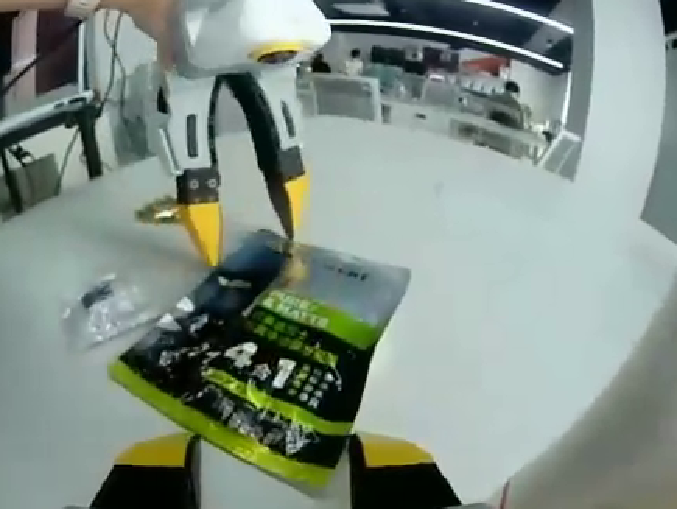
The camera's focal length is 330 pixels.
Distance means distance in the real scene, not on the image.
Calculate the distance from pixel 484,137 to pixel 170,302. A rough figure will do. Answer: It comes to 2.79m.
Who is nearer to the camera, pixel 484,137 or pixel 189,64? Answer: Pixel 189,64 is nearer.
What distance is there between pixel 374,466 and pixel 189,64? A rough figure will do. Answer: Around 0.20m, point to point.
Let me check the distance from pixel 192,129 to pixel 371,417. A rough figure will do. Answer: Best guess: 0.18m.
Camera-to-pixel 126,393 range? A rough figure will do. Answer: Somewhere near 0.12m.
